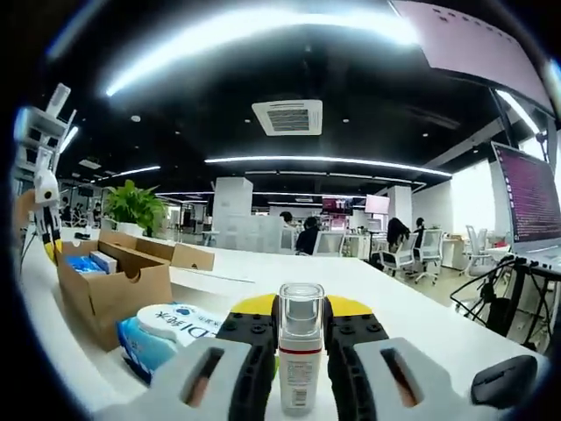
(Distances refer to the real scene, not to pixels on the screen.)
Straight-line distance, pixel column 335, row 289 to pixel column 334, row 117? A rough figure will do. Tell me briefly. Approximately 2.8 metres.
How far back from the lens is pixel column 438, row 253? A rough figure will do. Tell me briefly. I'd estimate 2.7 metres.
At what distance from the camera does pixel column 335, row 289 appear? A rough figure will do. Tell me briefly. It's about 0.5 metres away.
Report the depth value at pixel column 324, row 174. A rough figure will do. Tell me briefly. Maybe 4.5 metres.
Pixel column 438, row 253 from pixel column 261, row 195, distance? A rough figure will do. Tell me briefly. The distance is about 4.2 metres.
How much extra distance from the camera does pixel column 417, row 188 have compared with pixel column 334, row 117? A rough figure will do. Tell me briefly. 2.1 metres behind.
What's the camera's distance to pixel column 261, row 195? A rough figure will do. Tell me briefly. Looks like 4.6 metres.
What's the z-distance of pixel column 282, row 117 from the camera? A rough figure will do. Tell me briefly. Pixel column 282, row 117 sits about 2.5 metres away.
